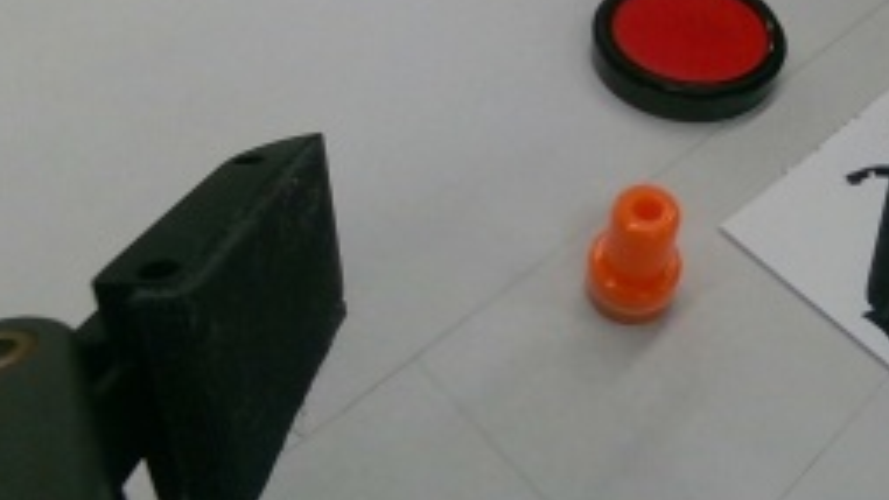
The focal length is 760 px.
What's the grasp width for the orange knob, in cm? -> Around 2.5 cm.
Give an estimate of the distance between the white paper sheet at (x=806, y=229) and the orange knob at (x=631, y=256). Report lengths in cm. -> Around 7.1 cm.
